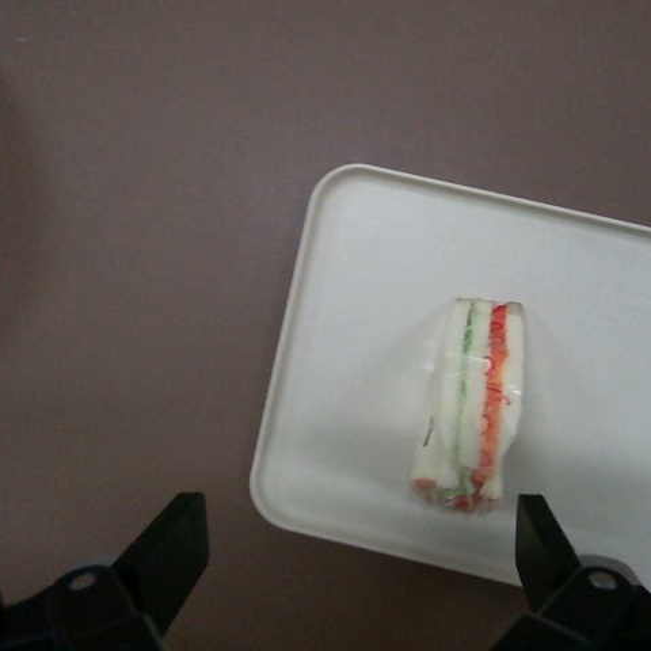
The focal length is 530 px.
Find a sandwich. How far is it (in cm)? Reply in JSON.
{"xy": [472, 407], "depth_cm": 32.6}
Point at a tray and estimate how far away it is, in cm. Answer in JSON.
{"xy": [644, 366], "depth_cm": 37.1}
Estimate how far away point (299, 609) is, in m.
0.390
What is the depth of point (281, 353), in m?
0.377
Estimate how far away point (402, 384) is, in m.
0.380
